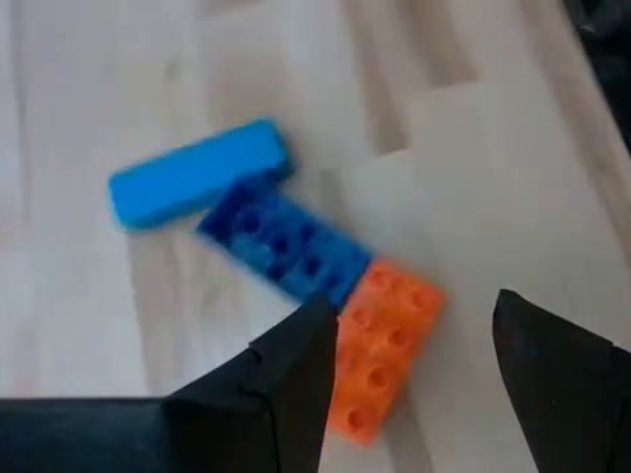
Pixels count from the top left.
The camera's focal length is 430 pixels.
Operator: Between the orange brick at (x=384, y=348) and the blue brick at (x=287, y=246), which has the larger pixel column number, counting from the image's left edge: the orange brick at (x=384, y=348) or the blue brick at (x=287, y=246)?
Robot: The orange brick
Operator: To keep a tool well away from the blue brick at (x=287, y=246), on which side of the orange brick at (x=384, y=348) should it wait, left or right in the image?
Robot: Right
